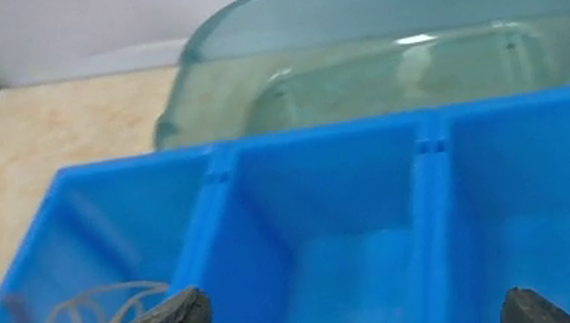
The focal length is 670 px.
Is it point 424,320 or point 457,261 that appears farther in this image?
point 457,261

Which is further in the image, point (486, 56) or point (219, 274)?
point (486, 56)

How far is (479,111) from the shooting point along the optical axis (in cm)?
42.0

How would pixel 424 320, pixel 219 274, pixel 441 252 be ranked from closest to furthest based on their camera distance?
pixel 424 320, pixel 441 252, pixel 219 274

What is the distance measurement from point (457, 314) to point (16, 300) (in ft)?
1.00

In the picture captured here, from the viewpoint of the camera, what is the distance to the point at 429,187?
0.39 metres

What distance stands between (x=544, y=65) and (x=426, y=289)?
1.069ft

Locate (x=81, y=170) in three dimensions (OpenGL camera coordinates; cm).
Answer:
(-15.5, -0.8, -54.6)

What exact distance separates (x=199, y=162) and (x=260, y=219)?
0.200 ft

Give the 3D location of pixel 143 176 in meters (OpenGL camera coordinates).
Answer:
(-0.105, -0.012, -0.530)

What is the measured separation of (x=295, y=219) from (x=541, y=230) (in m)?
0.19

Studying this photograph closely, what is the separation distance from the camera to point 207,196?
0.47 m

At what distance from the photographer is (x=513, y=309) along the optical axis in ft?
0.43

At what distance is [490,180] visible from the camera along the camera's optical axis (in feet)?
1.50

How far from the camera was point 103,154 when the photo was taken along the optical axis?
754mm

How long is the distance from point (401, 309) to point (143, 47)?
1.726 ft

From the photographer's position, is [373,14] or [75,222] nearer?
[75,222]

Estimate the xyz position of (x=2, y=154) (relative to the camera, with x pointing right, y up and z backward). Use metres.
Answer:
(-0.326, 0.006, -0.837)

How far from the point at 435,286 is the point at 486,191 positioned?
14.3cm

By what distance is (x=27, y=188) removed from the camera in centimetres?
76.6

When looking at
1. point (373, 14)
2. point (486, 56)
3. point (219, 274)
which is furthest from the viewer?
point (373, 14)

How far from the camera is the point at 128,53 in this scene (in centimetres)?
87.4

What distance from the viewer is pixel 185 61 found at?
65.6cm
